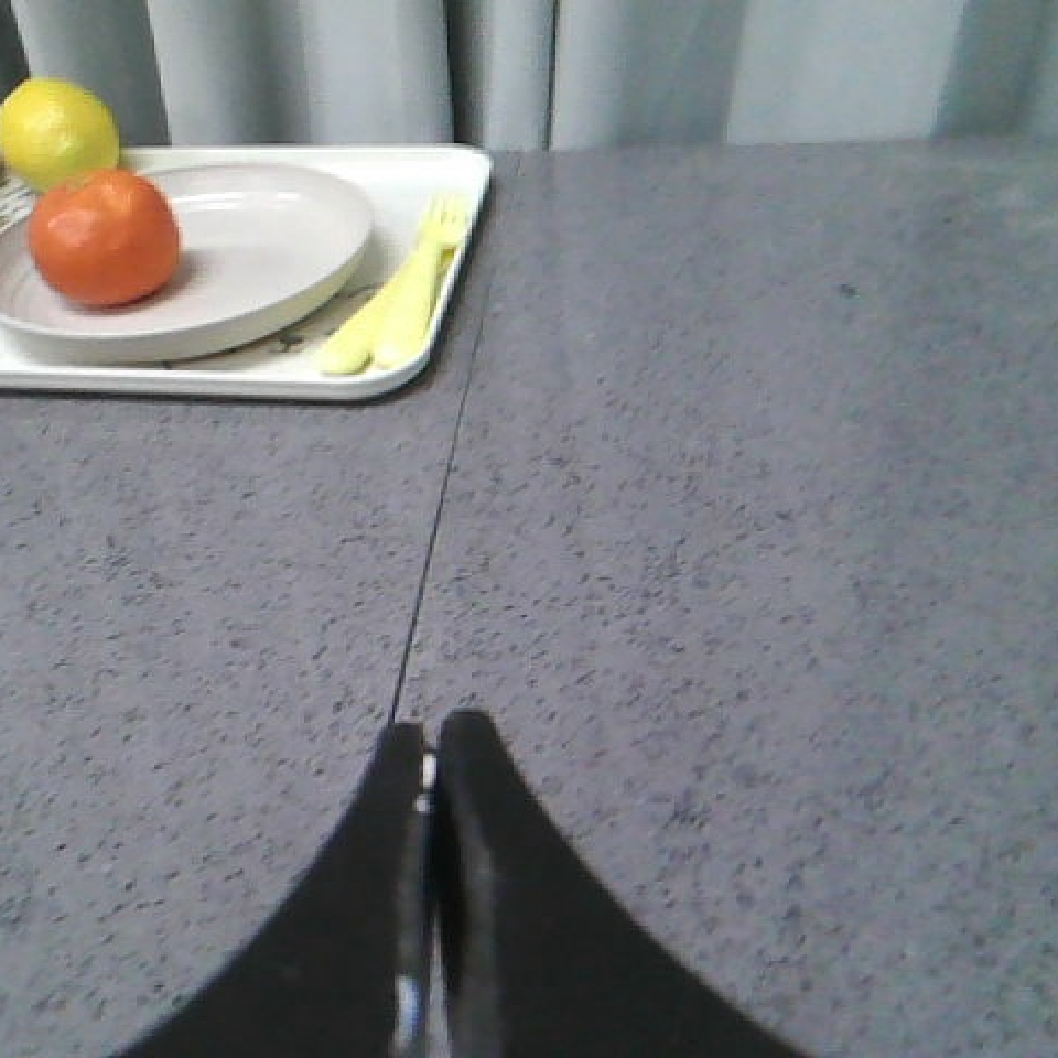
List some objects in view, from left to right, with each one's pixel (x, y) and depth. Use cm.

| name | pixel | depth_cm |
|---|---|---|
| red tomato | [100, 236] | 50.6 |
| yellow plastic utensil | [406, 322] | 49.5 |

